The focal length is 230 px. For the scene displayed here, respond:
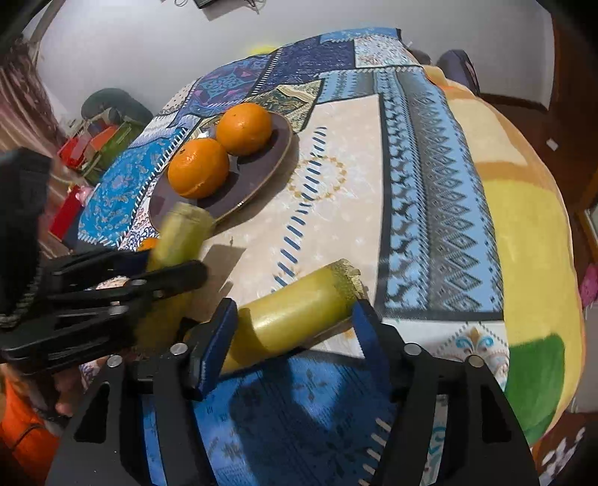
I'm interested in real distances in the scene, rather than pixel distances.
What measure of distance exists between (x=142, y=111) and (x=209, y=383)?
1757 millimetres

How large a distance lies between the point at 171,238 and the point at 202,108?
401 mm

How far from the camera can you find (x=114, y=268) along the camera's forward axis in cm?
13.0

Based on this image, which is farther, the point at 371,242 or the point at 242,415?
the point at 371,242

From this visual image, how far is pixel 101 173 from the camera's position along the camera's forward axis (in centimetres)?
111.6

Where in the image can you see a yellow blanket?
(523, 232)

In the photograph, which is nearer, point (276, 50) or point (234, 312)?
point (234, 312)

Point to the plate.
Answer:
[277,150]

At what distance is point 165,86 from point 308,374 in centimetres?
168.2

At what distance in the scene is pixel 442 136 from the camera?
0.562ft

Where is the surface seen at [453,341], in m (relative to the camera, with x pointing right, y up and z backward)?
(0.093, -0.054, -0.101)

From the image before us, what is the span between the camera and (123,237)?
0.284 meters

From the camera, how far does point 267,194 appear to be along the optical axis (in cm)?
20.8

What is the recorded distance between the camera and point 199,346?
0.078m

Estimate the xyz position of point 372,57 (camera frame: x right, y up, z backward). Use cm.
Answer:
(15.3, 36.0, -30.6)

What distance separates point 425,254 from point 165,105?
66.6cm

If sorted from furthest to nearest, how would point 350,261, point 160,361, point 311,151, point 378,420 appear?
point 311,151, point 350,261, point 378,420, point 160,361

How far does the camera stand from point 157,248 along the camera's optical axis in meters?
0.138

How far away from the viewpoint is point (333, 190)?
0.187 meters
